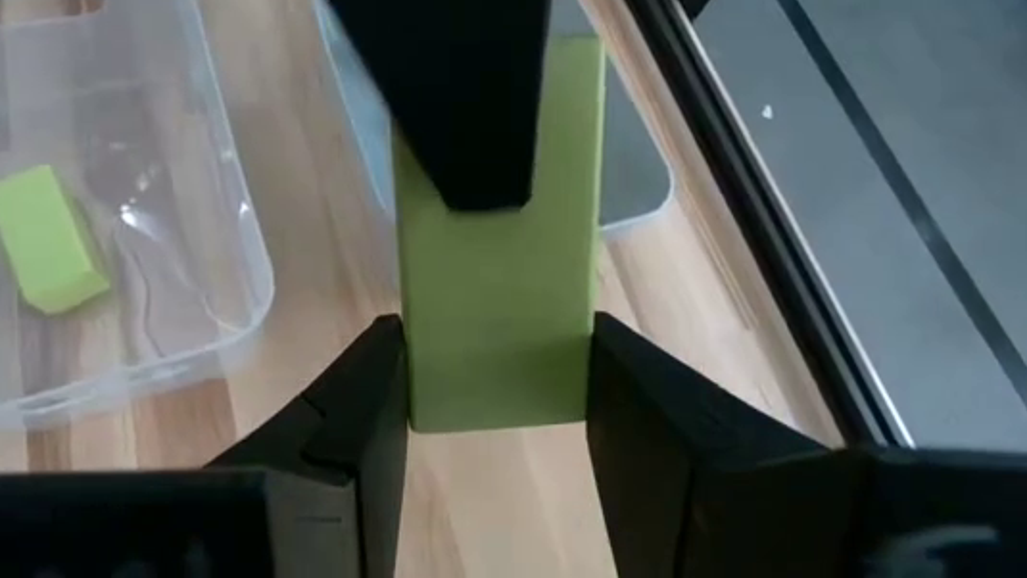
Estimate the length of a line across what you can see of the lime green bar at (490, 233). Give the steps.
Real size ≈ 2.9 cm
Endpoints: (397, 238), (600, 228)
Apparent size = sqrt((600 - 397)^2 + (238 - 228)^2) = 203 px
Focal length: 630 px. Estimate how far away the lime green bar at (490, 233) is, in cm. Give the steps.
Depth = focal length * real size / apparent size = 630 * 2.9 / 203 = 9.0 cm
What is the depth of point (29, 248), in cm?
27.5
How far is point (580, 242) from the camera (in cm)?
9.0
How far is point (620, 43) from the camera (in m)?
0.442
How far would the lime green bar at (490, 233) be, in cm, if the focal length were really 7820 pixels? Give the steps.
Depth = focal length * real size / apparent size = 7820 * 2.9 / 203 = 111.7 cm
